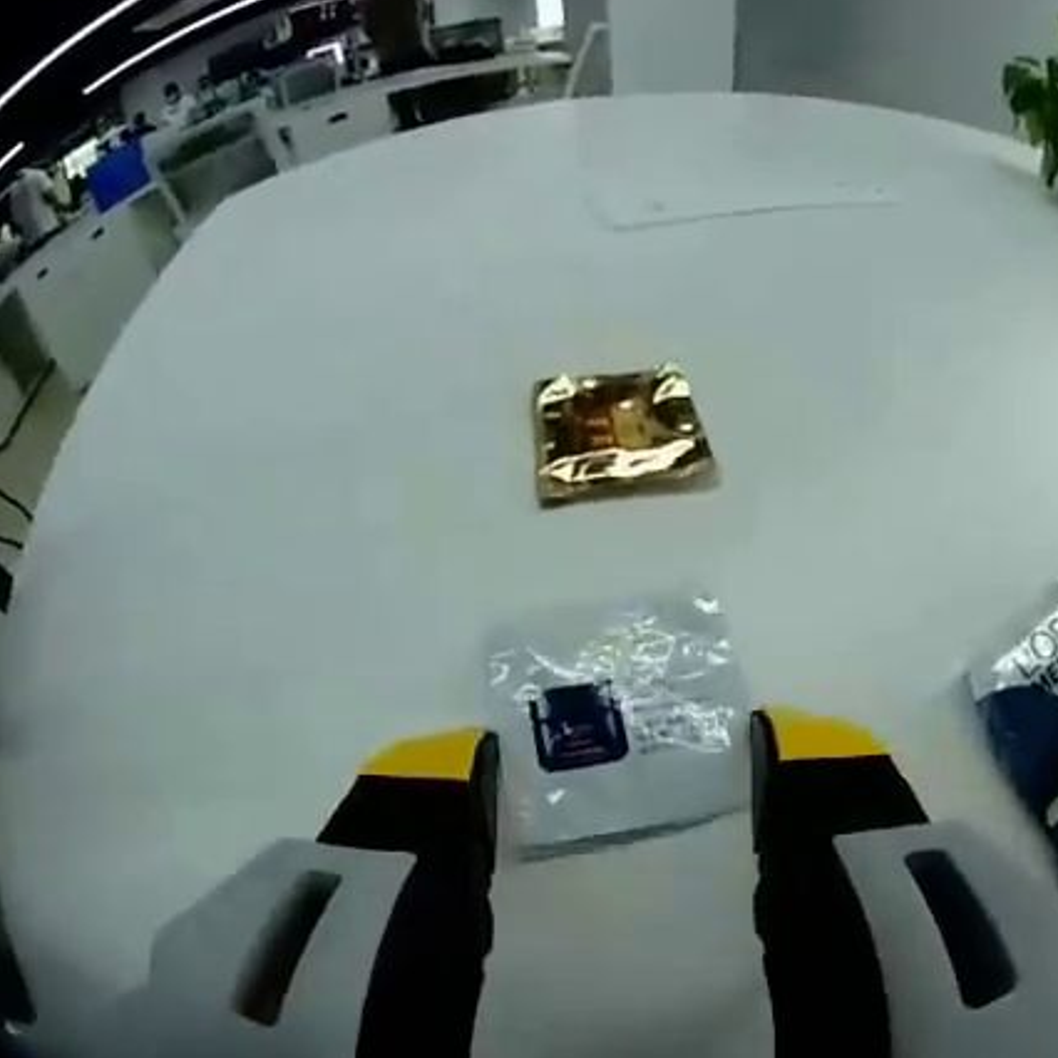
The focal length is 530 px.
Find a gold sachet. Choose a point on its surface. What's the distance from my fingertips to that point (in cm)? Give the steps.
Where the fingertips would meet: pixel (595, 679), depth: about 12.4 cm
Gold sachet: pixel (619, 433), depth: about 20.2 cm
Ahead = object depth - fingertip depth = 20.2 - 12.4 = 7.8 cm
Right of the fingertips: about 0.8 cm
Down from the fingertips: about -6.7 cm
Straight-line distance = sqrt(ahead^2 + right^2 + down^2) = sqrt(7.8^2 + 0.8^2 + (-6.7)^2) = 10.3 cm
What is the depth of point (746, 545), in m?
0.17
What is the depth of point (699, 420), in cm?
20.5
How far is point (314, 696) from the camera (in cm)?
13.7
